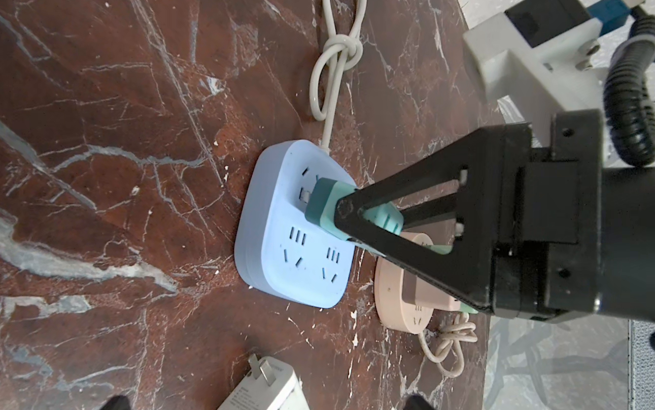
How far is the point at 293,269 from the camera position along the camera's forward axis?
0.217 m

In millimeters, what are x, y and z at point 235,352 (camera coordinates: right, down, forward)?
(-62, 92, 216)

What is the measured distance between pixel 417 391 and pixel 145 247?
41.5 centimetres

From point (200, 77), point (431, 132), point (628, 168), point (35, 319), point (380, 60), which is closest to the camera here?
point (35, 319)

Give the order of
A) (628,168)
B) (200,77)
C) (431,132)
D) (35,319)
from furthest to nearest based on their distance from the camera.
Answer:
(431,132) → (200,77) → (628,168) → (35,319)

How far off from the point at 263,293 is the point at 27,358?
0.456ft

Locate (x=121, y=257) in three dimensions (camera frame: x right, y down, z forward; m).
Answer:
(-0.104, 0.025, 0.157)

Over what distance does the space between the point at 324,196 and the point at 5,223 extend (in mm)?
152

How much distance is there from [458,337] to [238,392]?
0.364 m

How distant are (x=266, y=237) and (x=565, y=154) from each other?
137 mm

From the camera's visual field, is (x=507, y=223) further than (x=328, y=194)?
No

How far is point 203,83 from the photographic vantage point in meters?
0.199

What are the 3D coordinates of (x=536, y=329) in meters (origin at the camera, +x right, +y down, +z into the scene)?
(0.410, 0.237, 0.760)

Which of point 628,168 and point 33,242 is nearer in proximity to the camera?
point 33,242

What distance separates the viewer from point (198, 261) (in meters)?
0.194

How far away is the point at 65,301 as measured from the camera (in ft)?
0.445

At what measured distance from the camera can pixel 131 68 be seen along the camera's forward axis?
163 mm

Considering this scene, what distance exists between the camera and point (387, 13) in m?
0.391

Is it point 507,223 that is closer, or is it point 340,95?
point 507,223

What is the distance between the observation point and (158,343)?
0.172 metres

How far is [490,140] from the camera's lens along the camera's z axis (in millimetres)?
151

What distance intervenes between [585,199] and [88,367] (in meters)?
0.209

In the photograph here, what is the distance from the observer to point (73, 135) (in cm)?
14.1
